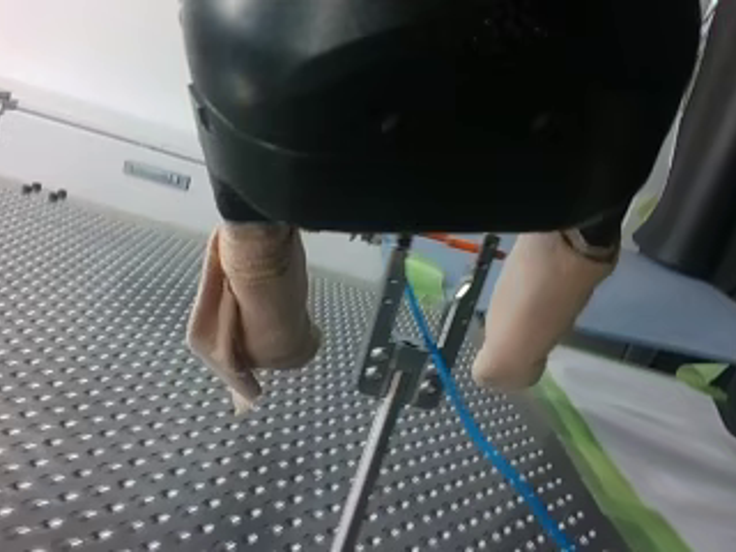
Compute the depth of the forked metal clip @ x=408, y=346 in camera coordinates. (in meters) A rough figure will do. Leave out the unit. 0.23
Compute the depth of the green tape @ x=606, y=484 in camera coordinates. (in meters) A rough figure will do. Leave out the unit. 0.49
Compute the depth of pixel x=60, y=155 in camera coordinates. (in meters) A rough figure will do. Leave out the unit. 1.24
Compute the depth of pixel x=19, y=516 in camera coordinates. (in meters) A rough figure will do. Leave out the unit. 0.28
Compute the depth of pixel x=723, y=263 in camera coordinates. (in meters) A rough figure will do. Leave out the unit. 1.31
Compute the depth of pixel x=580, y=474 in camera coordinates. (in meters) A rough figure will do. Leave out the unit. 0.49
